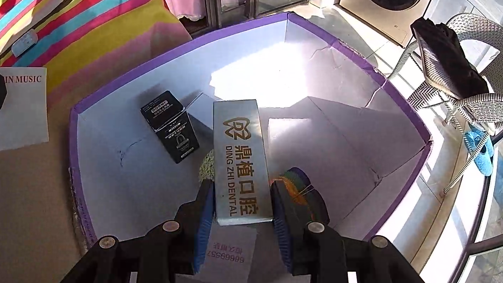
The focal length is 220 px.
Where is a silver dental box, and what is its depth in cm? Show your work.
Location: (240, 159)
Edge pixels: (214, 163), (266, 160)
Size in the image = √((266 − 214)² + (163 − 160)²) = 52 px
Actual size ≈ 2.9 cm
Distance = focal length × actual size / size in the image = 220 × 2.9 / 52 = 12.3 cm
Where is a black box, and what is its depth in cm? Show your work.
Location: (171, 127)
Edge pixels: (157, 137), (188, 115)
Size in the image = √((188 − 157)² + (137 − 115)²) = 38 px
Actual size ≈ 3.9 cm
Distance = focal length × actual size / size in the image = 220 × 3.9 / 38 = 22.6 cm
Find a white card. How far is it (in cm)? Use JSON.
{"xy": [229, 258], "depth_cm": 18.4}
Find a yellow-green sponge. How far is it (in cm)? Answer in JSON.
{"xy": [206, 162], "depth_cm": 22.7}
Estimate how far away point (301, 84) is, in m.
0.322
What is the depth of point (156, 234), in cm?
7.1
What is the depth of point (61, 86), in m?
0.197
